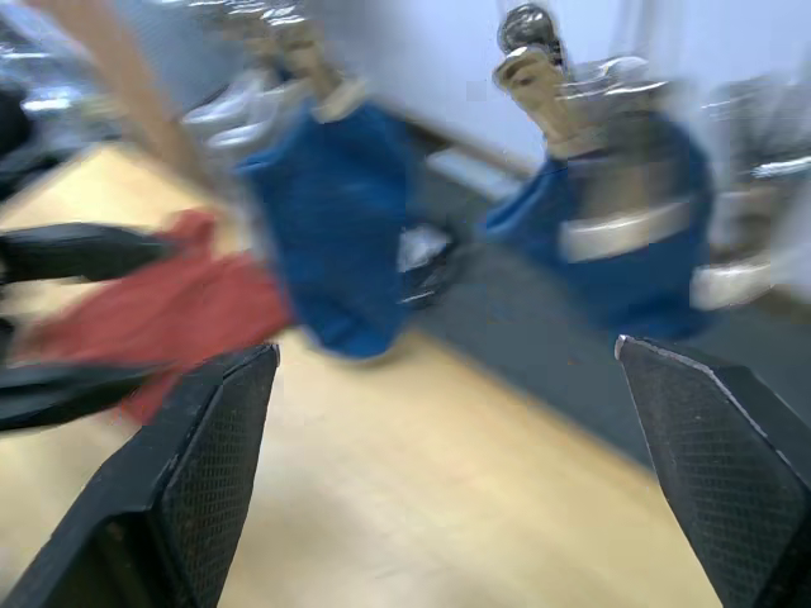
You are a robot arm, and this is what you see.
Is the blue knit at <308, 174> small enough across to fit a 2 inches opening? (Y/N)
N
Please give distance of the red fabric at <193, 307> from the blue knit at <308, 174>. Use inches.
approx. 8.7 inches
